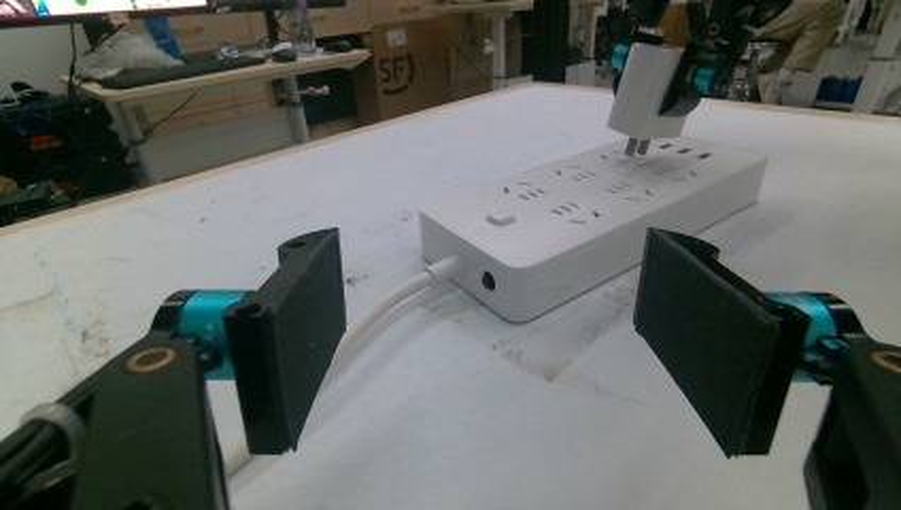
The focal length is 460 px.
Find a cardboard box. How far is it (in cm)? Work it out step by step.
Location: (402, 79)
Edges: (353, 77), (450, 64)
Size in pixels = sqrt((450 - 353)**2 + (77 - 64)**2) = 98 px
Physical size ~ 61.3 cm
Distance = focal length * physical size / size in pixels = 460 * 61.3 / 98 = 287.7 cm
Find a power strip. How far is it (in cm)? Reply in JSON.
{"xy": [545, 228], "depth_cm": 21.9}
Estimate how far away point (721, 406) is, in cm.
7.8
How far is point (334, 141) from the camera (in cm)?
48.3
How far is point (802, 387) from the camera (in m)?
0.164
